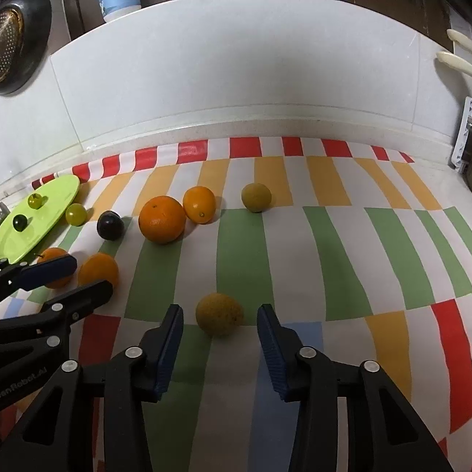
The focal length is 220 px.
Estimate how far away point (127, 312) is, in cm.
15.3
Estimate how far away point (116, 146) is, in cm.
30.7
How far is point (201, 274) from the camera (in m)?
0.169
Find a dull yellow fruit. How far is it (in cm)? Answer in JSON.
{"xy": [219, 314], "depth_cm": 12.3}
